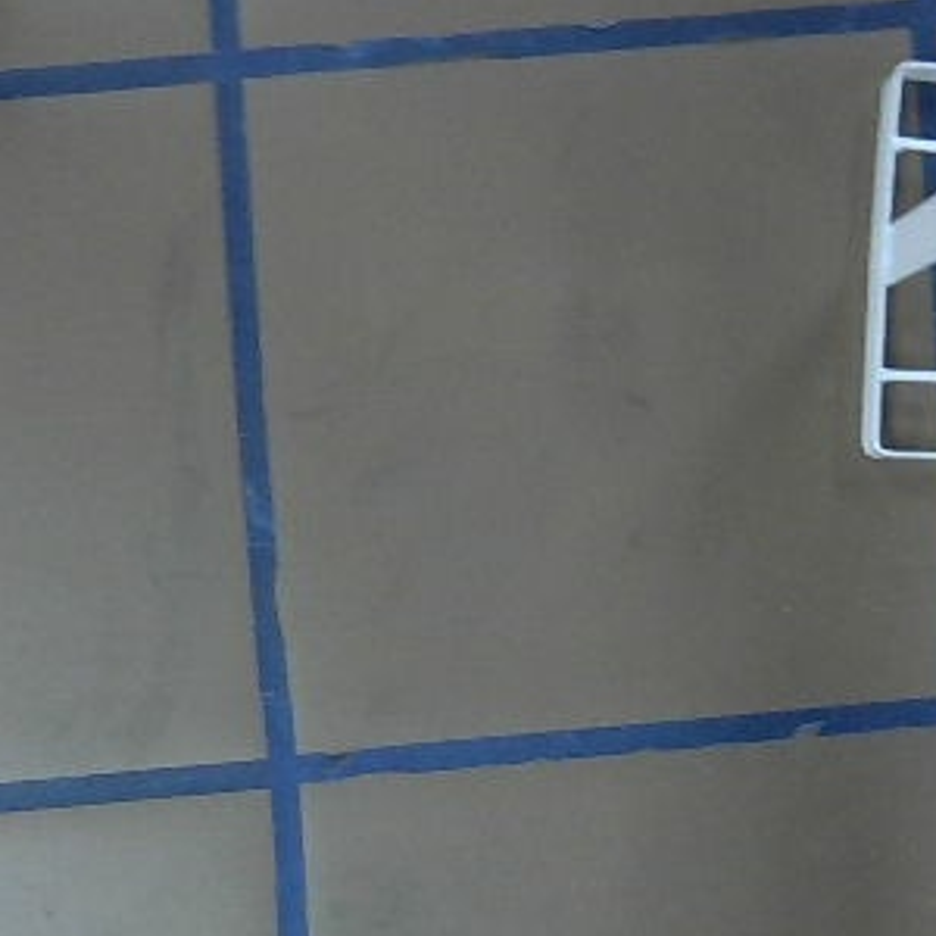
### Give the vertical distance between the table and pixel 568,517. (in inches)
approx. 0.0 inches

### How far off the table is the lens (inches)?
approx. 19.3 inches

